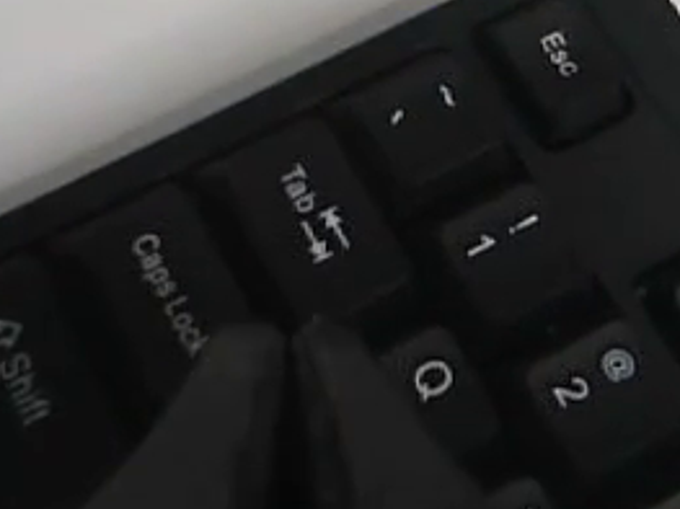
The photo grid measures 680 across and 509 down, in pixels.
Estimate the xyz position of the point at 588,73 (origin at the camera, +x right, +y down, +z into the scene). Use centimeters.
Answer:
(3.1, -2.3, 16.0)

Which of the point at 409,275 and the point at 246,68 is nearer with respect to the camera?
the point at 409,275

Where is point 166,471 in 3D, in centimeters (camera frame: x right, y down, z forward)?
(-1.2, 1.5, 8.8)

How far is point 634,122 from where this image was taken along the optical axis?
16.1 cm

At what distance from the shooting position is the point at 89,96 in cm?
17.4

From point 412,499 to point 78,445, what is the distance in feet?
0.210

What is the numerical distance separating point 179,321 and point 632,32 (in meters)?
0.070

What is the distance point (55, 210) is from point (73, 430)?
0.089 feet

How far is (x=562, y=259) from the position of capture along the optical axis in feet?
0.497

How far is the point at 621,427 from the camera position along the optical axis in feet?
0.480

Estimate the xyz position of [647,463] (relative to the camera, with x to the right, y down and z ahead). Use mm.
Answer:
(34, 23, 146)

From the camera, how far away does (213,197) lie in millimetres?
151

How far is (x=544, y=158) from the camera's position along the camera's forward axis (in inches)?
6.22

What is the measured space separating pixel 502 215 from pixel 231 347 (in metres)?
0.053

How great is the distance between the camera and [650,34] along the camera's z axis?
0.165 meters

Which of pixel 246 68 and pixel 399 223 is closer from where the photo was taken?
pixel 399 223

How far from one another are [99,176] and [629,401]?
6.7cm

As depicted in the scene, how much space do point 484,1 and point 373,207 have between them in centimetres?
3.4

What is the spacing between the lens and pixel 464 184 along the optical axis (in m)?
0.155

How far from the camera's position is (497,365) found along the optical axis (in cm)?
14.9
